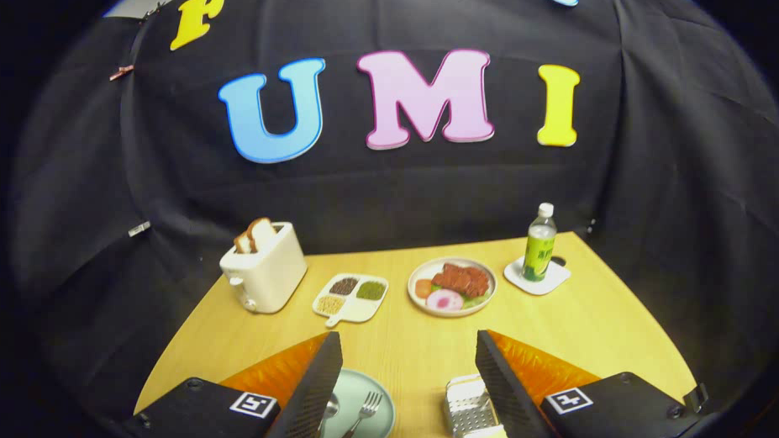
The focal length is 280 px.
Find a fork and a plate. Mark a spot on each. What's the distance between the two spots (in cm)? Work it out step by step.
Fork: at (368, 409), depth ≈ 33.3 cm
Plate: at (428, 269), depth ≈ 67.6 cm
Offset in the image plane ≈ 23.1 cm
Depth offset = 67.6 - 33.3 = 34.3 cm
Total distance = √(offset in the image plane² + depth offset²) = √(23.1² + 34.3²) = 41.4 cm
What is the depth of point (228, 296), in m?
0.635
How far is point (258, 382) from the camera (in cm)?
8.1
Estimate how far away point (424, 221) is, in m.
0.809
